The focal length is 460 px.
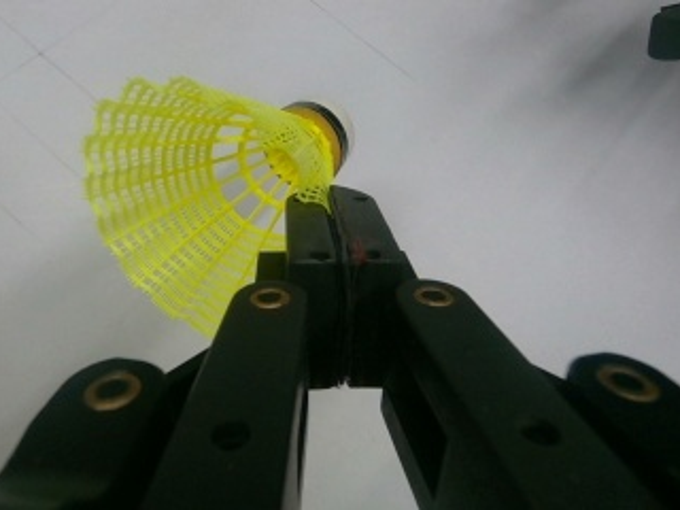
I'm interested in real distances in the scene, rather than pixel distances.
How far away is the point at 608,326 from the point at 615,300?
1.3 centimetres

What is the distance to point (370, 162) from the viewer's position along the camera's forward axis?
221 mm

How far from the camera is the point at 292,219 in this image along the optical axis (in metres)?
0.108

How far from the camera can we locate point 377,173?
0.721 ft

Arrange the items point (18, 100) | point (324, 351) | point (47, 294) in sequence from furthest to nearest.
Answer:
point (18, 100), point (47, 294), point (324, 351)

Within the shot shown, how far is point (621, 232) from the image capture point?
9.32 inches

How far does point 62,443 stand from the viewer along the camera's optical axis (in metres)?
0.050

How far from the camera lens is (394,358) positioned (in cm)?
8.6

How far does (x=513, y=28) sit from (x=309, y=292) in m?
0.246

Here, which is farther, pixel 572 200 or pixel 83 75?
pixel 572 200

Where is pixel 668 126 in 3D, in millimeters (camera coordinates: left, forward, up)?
(-178, 266, 70)

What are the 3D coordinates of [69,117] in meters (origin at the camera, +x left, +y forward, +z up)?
(0.122, 0.197, 0.062)

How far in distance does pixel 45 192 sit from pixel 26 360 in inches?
2.75

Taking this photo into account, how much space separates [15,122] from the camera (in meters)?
0.191

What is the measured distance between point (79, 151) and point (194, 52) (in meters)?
0.075

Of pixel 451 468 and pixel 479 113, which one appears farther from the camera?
pixel 479 113

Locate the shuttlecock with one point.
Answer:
(181, 213)

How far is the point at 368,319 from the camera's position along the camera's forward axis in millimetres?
90
